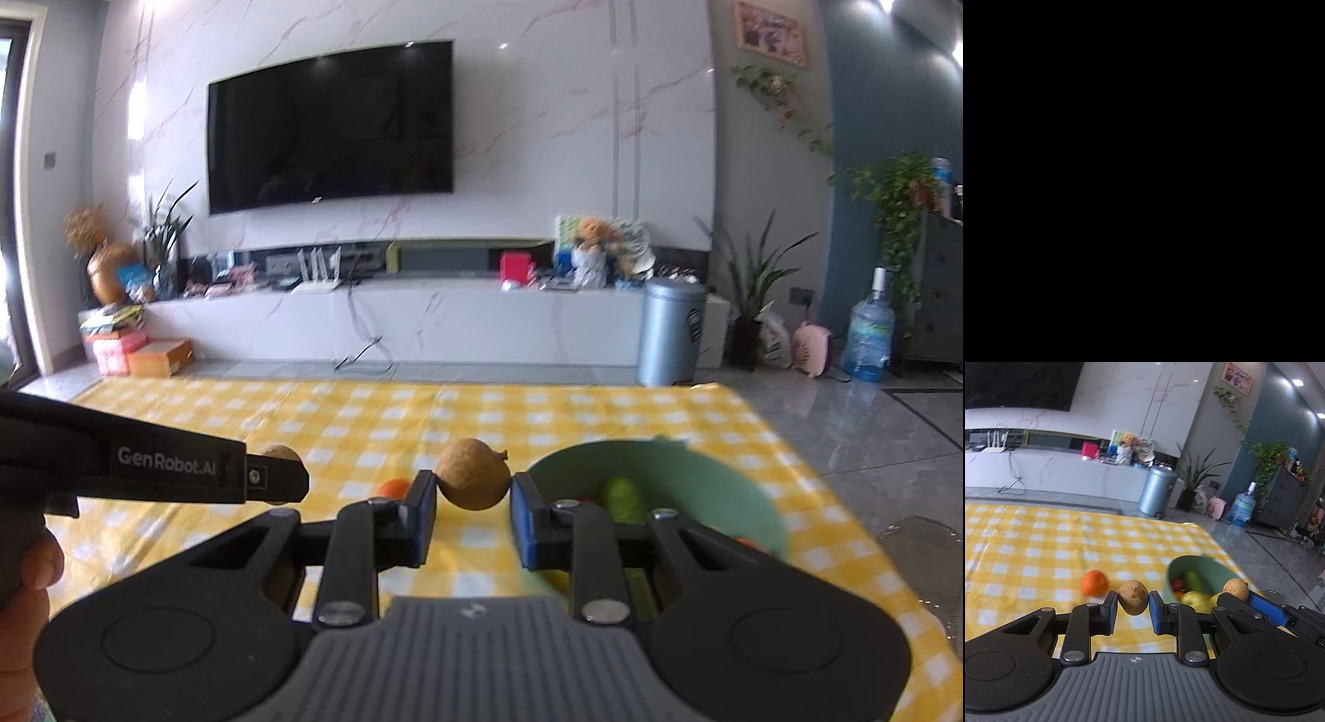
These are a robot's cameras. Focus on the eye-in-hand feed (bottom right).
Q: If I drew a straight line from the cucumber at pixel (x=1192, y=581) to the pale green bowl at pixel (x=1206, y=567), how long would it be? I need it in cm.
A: The distance of the cucumber at pixel (x=1192, y=581) from the pale green bowl at pixel (x=1206, y=567) is about 6.0 centimetres.
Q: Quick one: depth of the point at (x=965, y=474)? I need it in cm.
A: The point at (x=965, y=474) is at a depth of 118.2 centimetres.
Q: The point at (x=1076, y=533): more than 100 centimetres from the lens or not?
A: No
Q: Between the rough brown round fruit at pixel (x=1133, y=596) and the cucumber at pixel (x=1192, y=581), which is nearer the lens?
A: Of the cucumber at pixel (x=1192, y=581) and the rough brown round fruit at pixel (x=1133, y=596), the camera is closer to the rough brown round fruit.
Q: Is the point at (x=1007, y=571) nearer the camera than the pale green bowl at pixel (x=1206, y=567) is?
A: Yes
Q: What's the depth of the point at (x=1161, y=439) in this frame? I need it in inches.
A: Along the camera's viewing axis, the point at (x=1161, y=439) is 75.4 inches out.
